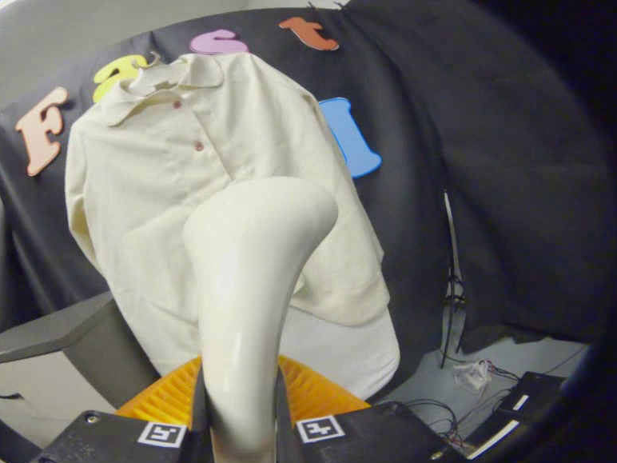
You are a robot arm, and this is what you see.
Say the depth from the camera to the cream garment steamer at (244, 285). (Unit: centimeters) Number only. 10.3
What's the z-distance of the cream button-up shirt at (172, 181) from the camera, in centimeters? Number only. 31.5
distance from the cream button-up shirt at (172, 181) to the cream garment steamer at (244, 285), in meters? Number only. 0.284
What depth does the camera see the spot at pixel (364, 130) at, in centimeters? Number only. 81.4
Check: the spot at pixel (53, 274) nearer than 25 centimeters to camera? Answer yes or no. no
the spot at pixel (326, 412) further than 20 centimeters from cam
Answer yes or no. no
